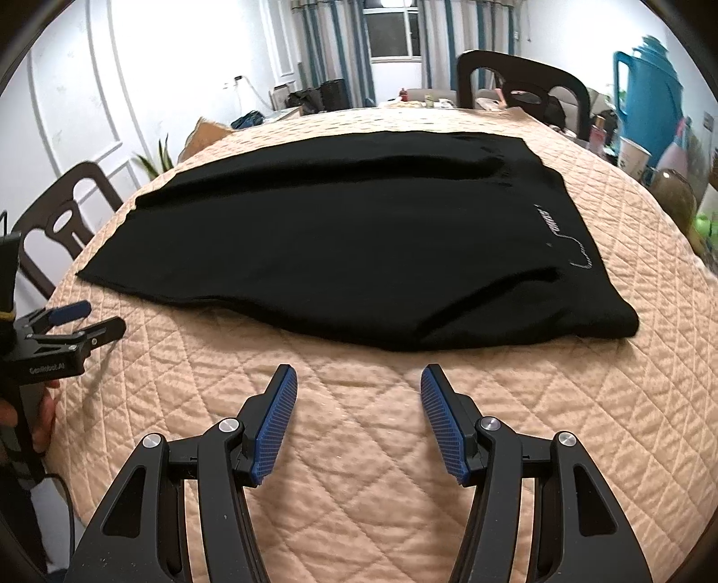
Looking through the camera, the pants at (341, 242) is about 17.7 centimeters away.
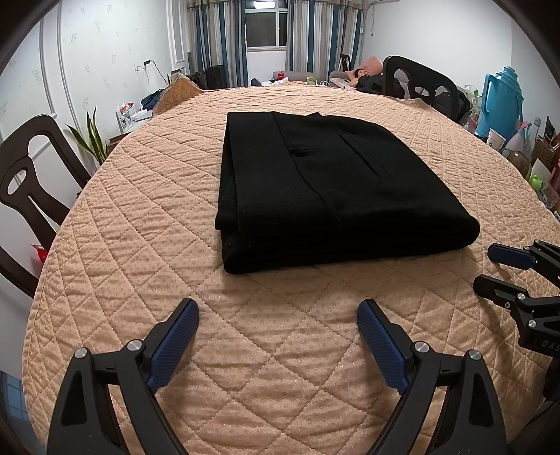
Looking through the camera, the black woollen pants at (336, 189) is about 13.9 centimeters away.
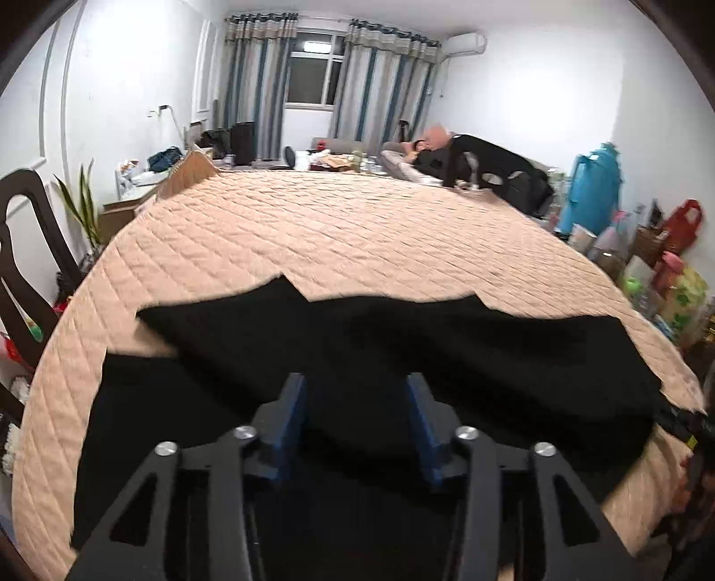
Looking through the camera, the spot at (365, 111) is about 339.7 centimeters away.
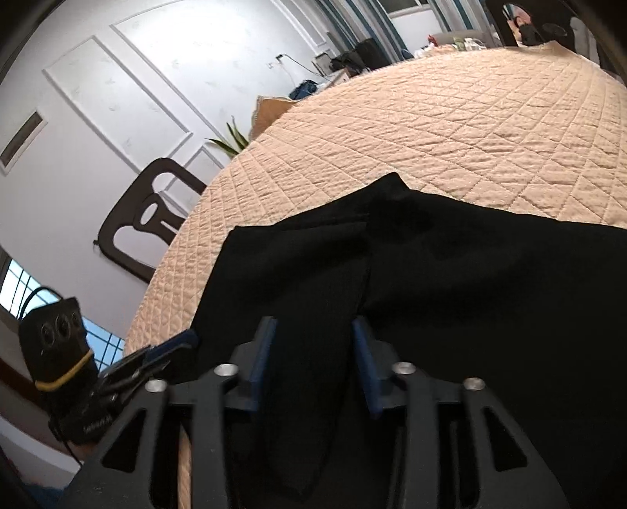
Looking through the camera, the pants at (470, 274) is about 9.4 centimeters away.
